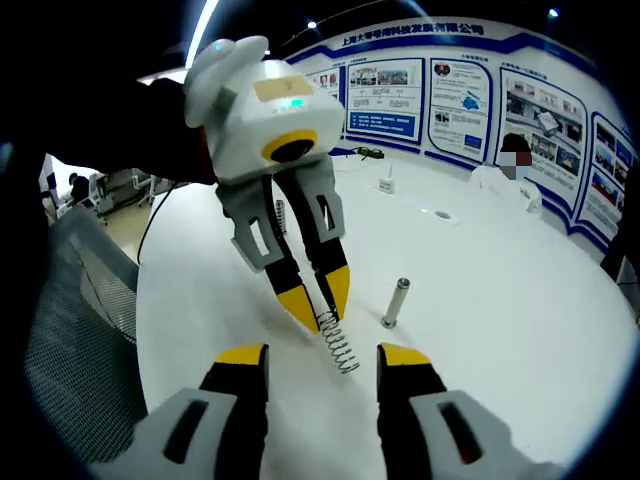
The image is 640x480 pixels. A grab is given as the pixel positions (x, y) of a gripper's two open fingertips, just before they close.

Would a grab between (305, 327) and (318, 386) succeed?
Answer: No

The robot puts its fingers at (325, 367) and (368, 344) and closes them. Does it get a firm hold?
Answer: No

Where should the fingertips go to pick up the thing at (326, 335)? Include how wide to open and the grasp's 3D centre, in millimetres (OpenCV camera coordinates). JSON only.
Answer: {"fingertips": [[320, 322], [354, 371]], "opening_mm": 59, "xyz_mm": [11, 86, 170]}

